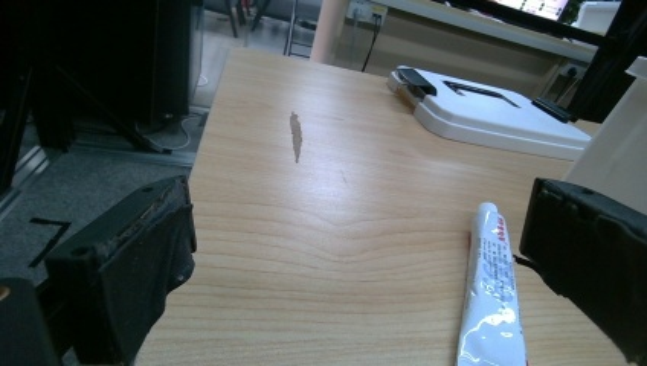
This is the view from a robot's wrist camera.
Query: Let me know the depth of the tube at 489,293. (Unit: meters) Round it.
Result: Roughly 0.17 m.
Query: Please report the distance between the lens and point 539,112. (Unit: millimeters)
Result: Close to 476 mm.
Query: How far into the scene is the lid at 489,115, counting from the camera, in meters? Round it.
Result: Somewhere near 0.40 m.
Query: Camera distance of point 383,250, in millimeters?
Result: It's about 192 mm away.
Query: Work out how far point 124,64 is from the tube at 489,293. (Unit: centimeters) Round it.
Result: Somewhere around 124 cm.
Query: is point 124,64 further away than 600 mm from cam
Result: yep
